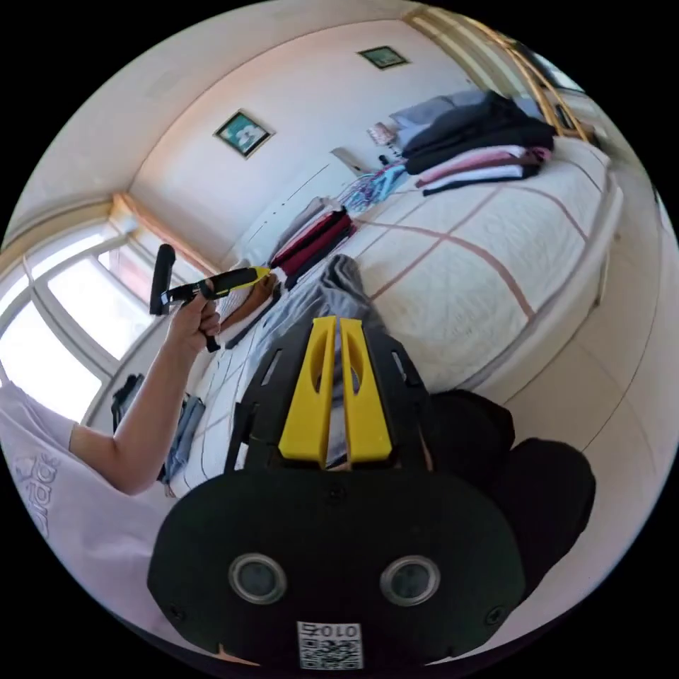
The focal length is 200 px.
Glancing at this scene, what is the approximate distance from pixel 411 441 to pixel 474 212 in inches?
13.05

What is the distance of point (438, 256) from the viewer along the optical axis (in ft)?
0.74

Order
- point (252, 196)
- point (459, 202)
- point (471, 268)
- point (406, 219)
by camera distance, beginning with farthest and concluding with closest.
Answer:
point (252, 196)
point (406, 219)
point (459, 202)
point (471, 268)

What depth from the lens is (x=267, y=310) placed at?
711mm

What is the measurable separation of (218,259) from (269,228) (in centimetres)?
64.9

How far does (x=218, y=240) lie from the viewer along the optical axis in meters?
1.64

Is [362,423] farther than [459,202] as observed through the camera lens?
No

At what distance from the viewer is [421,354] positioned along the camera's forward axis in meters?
0.20

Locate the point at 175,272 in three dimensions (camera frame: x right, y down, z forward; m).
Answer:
(-1.667, -0.770, 1.526)

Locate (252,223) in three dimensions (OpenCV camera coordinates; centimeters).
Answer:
(-85.1, -123.5, 162.4)

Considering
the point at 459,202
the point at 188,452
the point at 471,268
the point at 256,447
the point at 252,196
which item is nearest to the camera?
the point at 256,447

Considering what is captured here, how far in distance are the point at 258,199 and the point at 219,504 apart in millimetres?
2180

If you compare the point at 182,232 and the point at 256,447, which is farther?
the point at 182,232

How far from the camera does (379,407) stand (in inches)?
2.88

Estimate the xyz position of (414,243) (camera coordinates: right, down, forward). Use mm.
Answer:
(122, -167, 278)

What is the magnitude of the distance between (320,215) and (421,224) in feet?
1.06

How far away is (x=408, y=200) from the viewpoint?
423 millimetres

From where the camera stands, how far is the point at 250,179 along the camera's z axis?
1.34 meters

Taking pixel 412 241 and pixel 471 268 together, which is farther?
pixel 412 241

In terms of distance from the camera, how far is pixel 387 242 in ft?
1.14

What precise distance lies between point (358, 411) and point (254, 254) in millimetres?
2228

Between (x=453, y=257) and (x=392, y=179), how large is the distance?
2.425 feet

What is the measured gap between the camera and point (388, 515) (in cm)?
4.0
